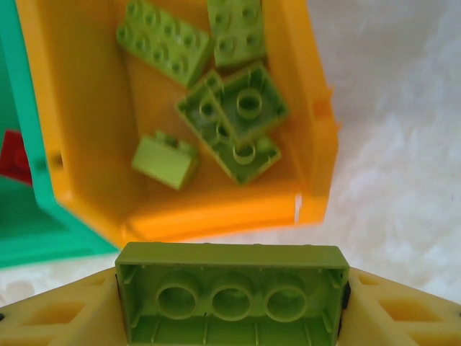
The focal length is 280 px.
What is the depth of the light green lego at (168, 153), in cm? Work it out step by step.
Physical size: about 2.6 cm
Endpoints: (156, 179), (175, 139)
Size in pixels = sqrt((175 - 156)^2 + (179 - 139)^2) = 44 px
Distance = focal length * physical size / size in pixels = 280 * 2.6 / 44 = 16.5 cm
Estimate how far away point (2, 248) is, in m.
0.167
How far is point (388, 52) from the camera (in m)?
0.177
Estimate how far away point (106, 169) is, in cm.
14.8
